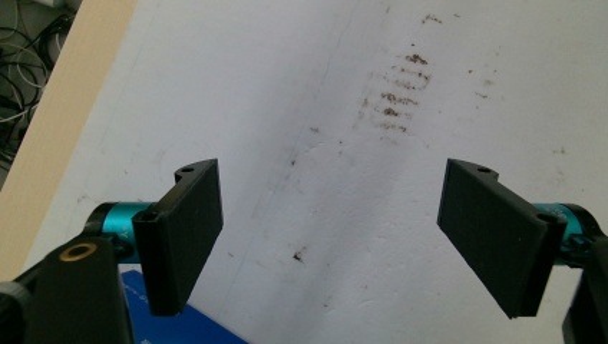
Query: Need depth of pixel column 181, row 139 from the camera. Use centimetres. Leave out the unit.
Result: 27.8
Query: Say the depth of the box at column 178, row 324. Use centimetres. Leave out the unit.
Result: 23.7
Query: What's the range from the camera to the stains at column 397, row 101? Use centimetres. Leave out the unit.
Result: 24.0
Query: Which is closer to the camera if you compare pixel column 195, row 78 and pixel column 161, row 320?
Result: pixel column 161, row 320
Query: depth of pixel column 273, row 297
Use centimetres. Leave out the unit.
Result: 25.0
